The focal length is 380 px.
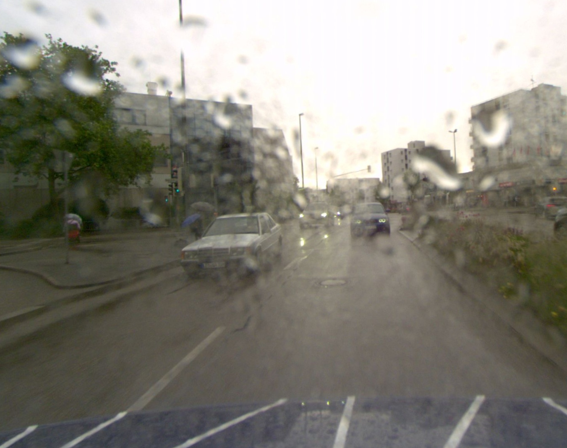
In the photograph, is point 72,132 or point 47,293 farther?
point 72,132

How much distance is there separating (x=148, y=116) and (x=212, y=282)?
42.2 m

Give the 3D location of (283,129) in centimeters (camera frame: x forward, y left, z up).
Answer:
(6521, -81, 1601)

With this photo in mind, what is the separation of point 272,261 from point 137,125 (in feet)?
132

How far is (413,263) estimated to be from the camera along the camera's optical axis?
943cm

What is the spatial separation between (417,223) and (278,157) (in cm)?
4883

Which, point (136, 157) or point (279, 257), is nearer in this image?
point (279, 257)

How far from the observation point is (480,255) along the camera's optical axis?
6663 millimetres

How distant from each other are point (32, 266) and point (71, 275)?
2.60 meters

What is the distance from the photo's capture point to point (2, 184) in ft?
139

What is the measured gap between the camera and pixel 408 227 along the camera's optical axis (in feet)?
57.7

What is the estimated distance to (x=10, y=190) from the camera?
42.6 metres

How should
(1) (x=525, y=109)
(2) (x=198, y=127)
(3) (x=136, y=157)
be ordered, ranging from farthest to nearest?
(1) (x=525, y=109) > (2) (x=198, y=127) > (3) (x=136, y=157)

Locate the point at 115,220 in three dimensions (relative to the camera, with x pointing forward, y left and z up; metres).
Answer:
(45.63, 17.46, 0.50)

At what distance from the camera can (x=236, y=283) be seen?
8.68 metres

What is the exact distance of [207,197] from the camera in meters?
49.0

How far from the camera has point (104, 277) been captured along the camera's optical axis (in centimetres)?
1038

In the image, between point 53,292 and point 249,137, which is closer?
point 53,292

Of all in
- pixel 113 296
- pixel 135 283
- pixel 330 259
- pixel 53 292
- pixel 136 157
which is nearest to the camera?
pixel 113 296

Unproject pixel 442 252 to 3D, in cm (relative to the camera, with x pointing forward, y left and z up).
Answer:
(892, -397, -70)

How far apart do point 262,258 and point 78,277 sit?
15.4 feet

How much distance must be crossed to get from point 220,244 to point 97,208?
112 ft

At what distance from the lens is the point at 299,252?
42.6ft
